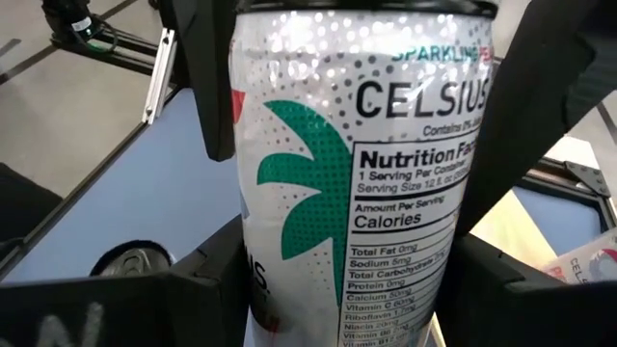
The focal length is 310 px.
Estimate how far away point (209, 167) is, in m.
0.46
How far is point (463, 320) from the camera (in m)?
0.07
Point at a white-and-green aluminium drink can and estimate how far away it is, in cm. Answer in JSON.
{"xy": [357, 193], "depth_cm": 6.0}
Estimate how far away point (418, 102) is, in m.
0.05
